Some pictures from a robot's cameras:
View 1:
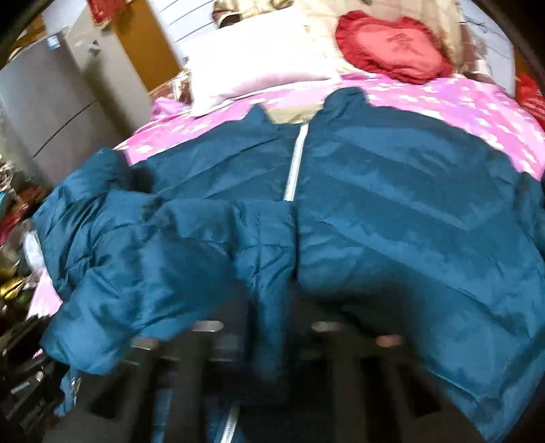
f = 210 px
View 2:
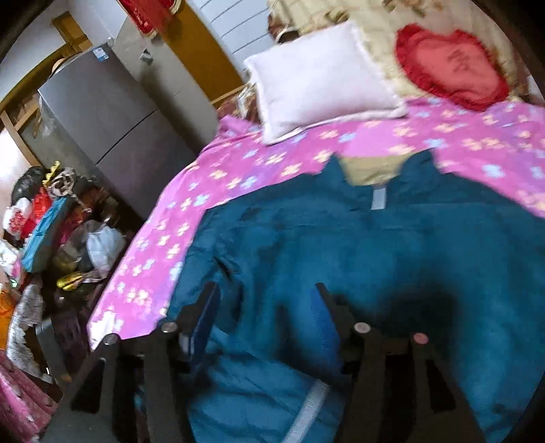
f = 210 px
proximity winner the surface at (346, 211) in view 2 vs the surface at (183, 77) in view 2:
The surface at (346, 211) in view 2
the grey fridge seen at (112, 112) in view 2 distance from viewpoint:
81.1 centimetres
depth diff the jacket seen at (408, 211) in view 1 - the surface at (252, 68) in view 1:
-30.0 centimetres
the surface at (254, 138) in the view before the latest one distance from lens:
23.9 centimetres
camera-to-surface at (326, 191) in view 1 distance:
16.6 centimetres
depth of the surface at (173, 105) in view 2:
131.0 centimetres
